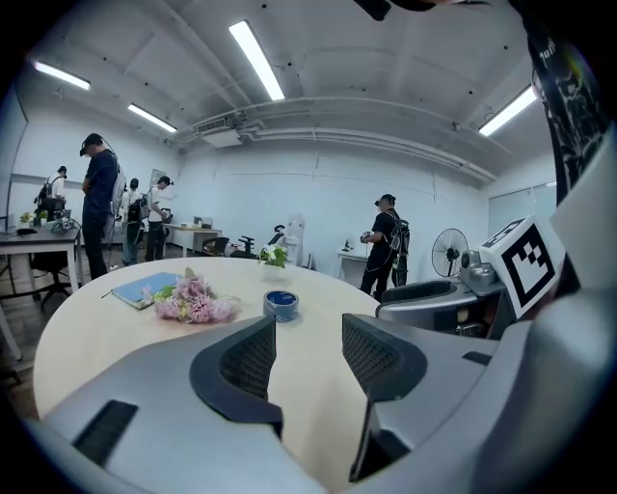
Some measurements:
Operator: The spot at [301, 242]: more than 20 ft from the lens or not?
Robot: No.
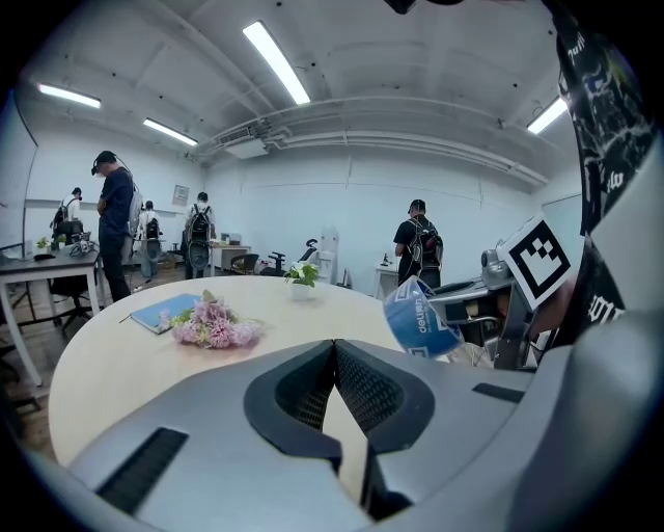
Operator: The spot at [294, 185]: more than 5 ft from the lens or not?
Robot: Yes.
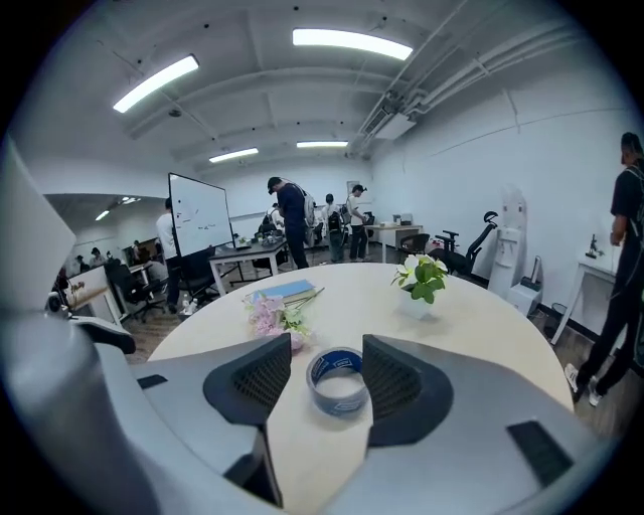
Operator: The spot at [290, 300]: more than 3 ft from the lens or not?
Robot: No.
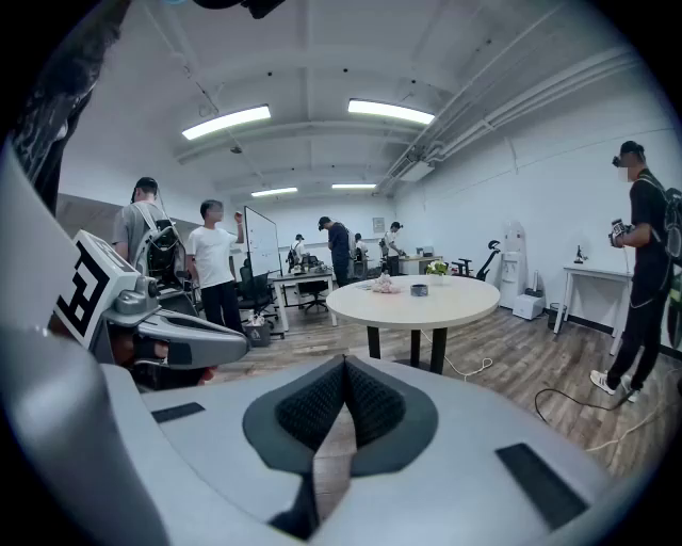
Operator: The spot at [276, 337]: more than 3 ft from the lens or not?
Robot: Yes.
